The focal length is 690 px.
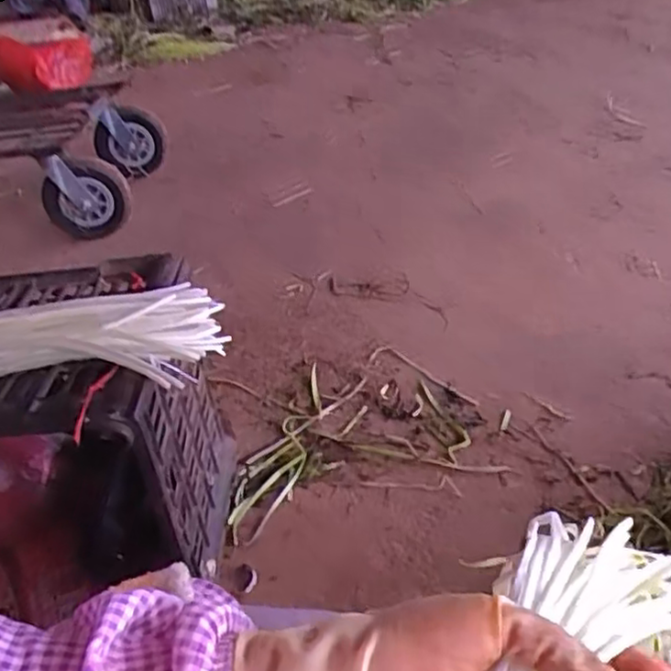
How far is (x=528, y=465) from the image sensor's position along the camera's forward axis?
925 millimetres

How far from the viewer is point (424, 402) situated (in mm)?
1035

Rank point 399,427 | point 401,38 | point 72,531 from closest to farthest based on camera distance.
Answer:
point 72,531
point 399,427
point 401,38

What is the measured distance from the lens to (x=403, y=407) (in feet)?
3.377

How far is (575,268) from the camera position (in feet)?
4.199

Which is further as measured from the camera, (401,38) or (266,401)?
(401,38)

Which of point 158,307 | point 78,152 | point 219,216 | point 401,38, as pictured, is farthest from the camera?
point 401,38

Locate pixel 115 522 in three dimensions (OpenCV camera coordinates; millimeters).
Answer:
(-229, 194, 717)

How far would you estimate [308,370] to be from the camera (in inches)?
44.52

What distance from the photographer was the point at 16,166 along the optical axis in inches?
72.58

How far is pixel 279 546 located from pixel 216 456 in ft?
0.471

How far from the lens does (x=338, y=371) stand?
1124 millimetres

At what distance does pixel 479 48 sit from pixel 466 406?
1.833 meters

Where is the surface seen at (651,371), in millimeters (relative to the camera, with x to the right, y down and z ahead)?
(477, 55, 1040)

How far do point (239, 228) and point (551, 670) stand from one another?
149.0cm

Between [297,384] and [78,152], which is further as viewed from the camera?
[78,152]

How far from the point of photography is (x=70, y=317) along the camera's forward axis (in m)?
0.667

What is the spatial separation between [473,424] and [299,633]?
2.302 feet

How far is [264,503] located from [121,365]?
1.199ft

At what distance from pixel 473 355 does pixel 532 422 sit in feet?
0.583

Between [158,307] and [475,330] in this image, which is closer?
[158,307]

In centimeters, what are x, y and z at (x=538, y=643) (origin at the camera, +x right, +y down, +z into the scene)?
(8.9, 13.5, 30.2)

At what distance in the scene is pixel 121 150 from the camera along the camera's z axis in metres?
1.815
